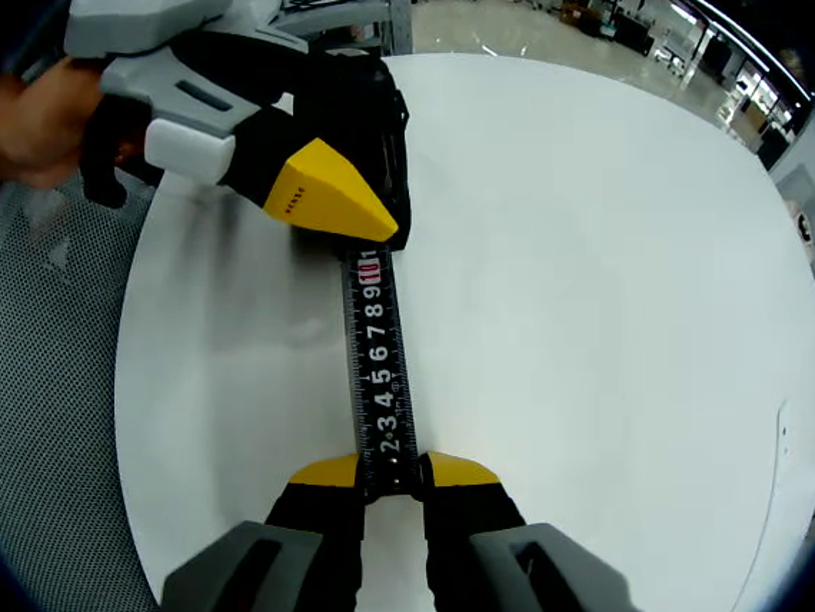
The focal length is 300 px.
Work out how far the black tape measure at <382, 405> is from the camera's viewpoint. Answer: 4 in
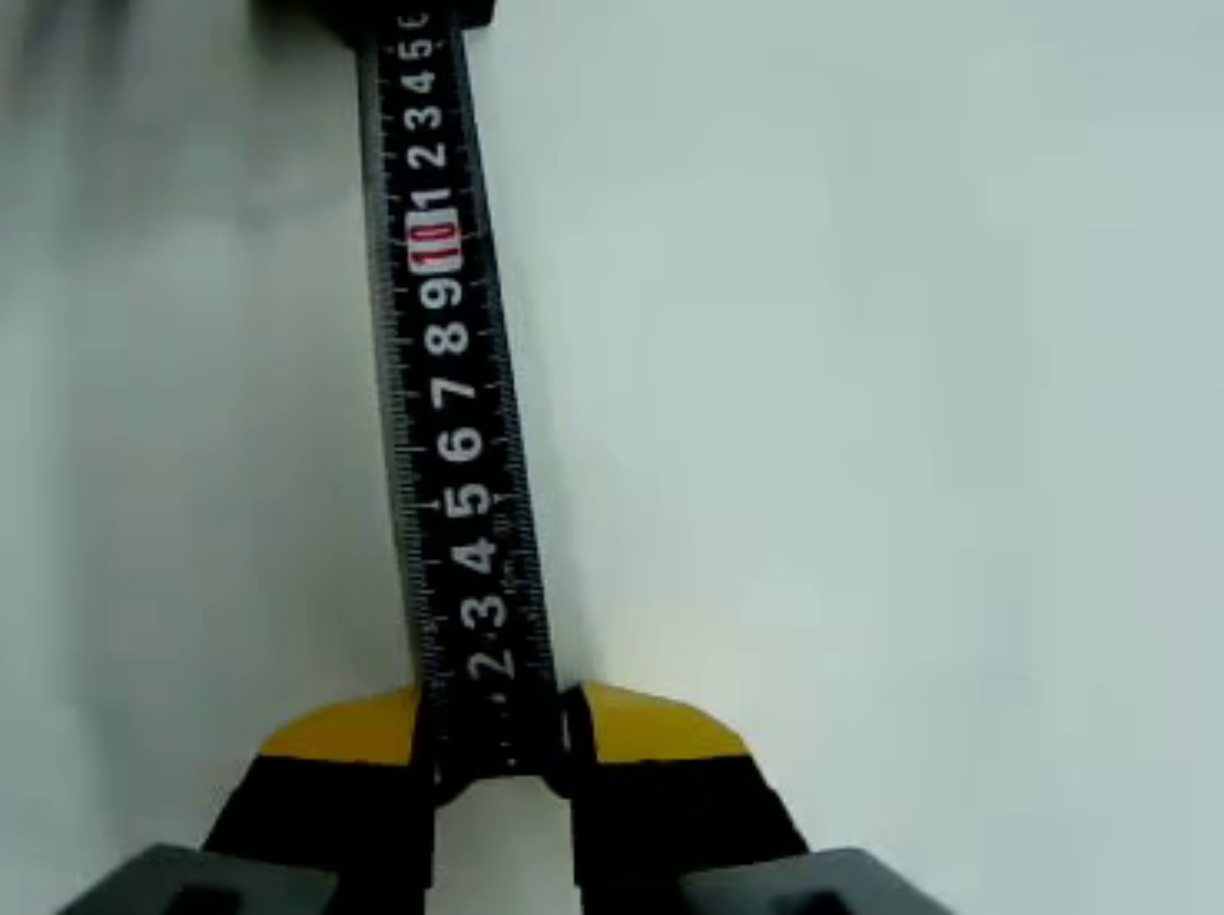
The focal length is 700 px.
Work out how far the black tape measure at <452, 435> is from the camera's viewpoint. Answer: 5 in
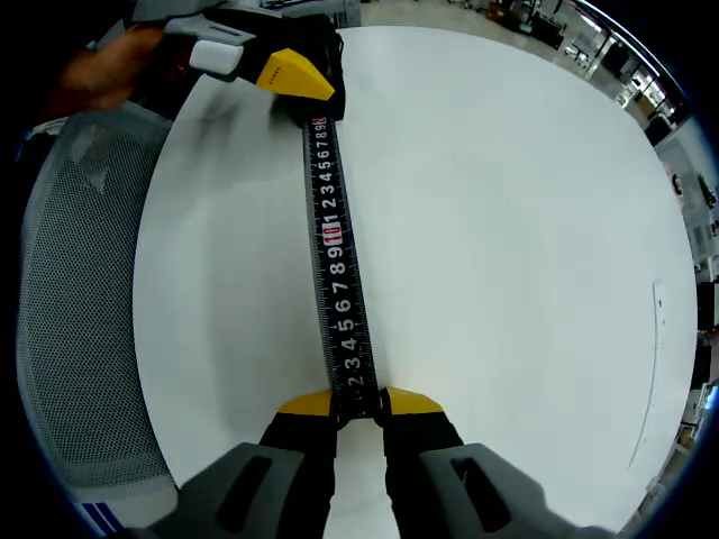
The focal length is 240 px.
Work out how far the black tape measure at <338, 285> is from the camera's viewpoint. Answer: 5 in
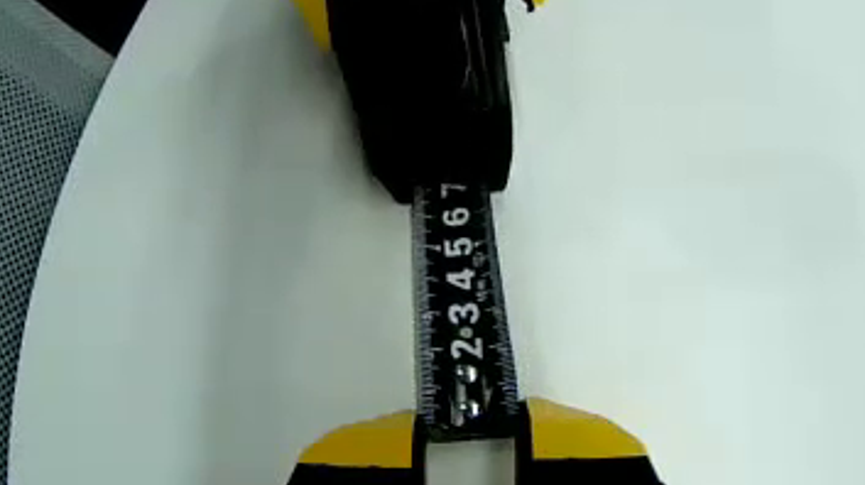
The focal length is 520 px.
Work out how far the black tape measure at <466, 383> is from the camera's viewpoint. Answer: 5 in
